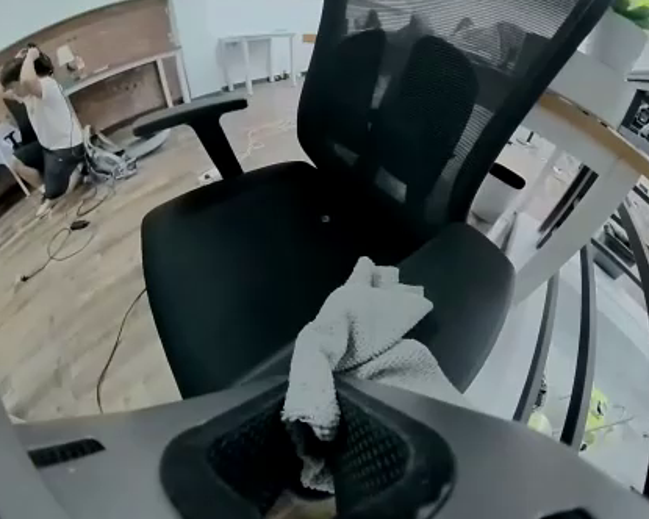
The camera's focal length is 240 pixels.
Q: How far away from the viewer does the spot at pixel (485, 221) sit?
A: It's about 118.9 cm away.
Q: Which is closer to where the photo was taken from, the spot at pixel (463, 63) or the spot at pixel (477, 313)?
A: Pretty sure it's the spot at pixel (477, 313).
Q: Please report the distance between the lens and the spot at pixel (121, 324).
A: That's 71.8 cm.
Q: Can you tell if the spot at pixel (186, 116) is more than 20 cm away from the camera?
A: yes
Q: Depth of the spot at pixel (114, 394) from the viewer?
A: 56.2 cm from the camera.
